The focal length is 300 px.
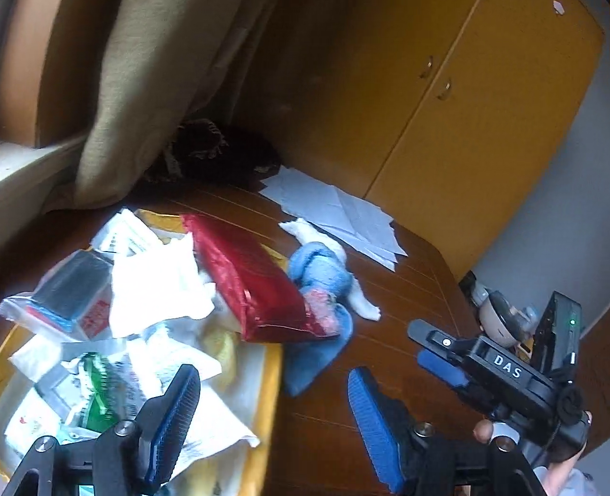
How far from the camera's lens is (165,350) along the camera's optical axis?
0.156m

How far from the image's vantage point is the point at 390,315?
0.416 m

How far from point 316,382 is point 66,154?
0.366m

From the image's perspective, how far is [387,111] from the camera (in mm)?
637

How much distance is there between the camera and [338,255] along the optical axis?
395 mm

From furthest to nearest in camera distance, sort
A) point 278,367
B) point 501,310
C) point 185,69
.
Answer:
point 501,310 > point 185,69 > point 278,367

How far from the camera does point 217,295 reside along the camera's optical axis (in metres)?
0.209

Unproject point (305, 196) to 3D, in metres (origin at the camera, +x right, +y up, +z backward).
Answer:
(0.001, 0.108, -0.608)

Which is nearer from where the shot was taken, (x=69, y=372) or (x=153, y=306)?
(x=69, y=372)

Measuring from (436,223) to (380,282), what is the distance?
411 mm

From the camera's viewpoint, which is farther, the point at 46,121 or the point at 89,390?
the point at 46,121

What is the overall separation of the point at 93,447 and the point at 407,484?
0.283ft

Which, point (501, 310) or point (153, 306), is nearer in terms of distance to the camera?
point (153, 306)

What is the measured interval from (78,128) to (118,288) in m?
0.238

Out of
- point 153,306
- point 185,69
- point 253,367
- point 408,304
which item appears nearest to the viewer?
point 153,306

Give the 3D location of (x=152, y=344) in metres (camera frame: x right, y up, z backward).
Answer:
(-0.094, -0.058, -0.157)

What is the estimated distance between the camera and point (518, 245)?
1.385 m

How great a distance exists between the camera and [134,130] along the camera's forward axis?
0.271 metres

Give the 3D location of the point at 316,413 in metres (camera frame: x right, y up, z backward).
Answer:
(0.014, -0.146, -0.235)

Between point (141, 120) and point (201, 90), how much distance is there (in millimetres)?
204

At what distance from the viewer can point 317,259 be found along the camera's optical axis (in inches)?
13.55

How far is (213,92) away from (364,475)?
0.591 m

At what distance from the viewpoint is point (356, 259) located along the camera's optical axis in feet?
1.645
